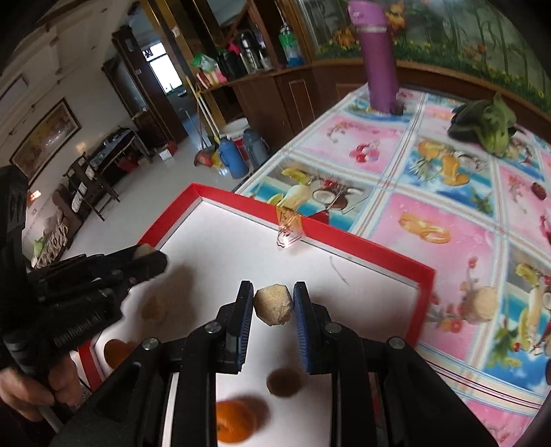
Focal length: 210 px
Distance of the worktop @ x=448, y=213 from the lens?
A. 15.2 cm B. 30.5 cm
A.

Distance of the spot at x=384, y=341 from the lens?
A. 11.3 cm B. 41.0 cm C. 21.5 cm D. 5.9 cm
A.

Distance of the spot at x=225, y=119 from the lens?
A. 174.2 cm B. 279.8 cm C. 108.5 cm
A.

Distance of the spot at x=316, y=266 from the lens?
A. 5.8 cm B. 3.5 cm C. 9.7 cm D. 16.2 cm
D.

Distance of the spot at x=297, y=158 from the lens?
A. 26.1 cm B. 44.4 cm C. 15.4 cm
A.

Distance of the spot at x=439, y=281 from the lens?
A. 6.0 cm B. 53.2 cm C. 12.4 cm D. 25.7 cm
C.

